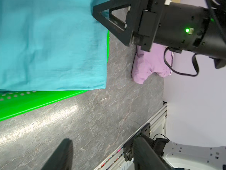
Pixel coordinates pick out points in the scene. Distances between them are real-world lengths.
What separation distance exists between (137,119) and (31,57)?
506mm

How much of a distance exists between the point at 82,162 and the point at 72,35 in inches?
13.49

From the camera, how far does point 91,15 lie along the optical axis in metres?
0.183

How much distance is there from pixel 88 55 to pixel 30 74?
0.083m

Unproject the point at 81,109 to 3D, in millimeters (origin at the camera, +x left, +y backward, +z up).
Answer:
(85, -344, -59)

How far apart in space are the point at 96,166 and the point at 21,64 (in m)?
0.396

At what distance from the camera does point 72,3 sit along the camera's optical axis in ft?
0.539

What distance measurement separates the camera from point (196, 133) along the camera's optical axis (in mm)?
732

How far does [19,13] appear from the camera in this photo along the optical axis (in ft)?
0.441

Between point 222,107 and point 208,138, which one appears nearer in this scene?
point 222,107

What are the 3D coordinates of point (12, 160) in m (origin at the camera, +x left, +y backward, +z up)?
(0.194, -0.243, -0.135)

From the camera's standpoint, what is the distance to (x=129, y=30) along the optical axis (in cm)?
16.4

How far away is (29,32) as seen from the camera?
0.144m

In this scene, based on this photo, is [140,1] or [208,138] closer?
[140,1]

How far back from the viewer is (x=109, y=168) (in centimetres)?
49.0

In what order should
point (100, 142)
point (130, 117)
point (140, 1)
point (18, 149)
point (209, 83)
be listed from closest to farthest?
point (140, 1) → point (18, 149) → point (100, 142) → point (130, 117) → point (209, 83)

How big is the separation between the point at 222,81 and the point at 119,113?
0.465 m

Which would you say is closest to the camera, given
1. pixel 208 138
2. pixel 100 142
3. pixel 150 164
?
pixel 150 164

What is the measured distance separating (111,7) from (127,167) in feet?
1.943

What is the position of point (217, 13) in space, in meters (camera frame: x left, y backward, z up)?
(-0.114, -0.147, 0.075)

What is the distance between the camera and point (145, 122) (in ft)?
2.095

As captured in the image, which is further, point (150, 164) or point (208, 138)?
point (208, 138)

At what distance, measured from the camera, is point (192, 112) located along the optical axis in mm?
713
